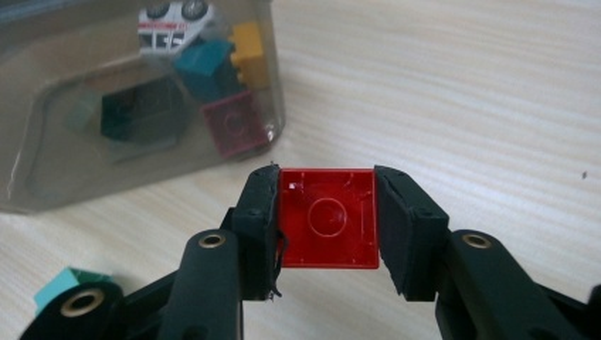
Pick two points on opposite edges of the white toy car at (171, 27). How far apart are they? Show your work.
Real span ≈ 6.2 cm
Endpoints: (138, 33), (225, 20)
Apparent span = sqrt((225 - 138)^2 + (33 - 20)^2) = 88 px
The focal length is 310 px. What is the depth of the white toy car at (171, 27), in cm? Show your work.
Distance from the camera = focal length * real span / apparent span = 310 * 6.2 / 88 = 21.8 cm
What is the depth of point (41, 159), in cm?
22.1
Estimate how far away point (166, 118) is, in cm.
21.9
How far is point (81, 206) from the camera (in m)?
0.201
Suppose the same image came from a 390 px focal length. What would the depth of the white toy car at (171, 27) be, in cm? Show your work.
Distance from the camera = focal length * real span / apparent span = 390 * 6.2 / 88 = 27.5 cm
